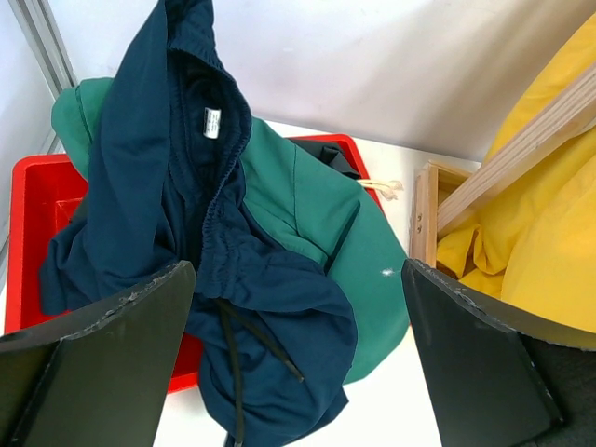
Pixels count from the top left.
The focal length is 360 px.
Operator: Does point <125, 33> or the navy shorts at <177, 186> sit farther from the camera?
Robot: Point <125, 33>
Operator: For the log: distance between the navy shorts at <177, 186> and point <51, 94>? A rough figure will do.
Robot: Around 36cm
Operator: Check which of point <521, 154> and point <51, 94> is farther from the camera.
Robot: Point <51, 94>
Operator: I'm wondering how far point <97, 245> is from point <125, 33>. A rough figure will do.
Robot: Around 32cm
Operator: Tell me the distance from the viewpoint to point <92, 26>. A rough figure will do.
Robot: Around 50cm
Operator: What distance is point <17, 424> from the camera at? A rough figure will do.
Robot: Around 6cm
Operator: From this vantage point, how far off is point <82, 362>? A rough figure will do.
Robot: Around 8cm
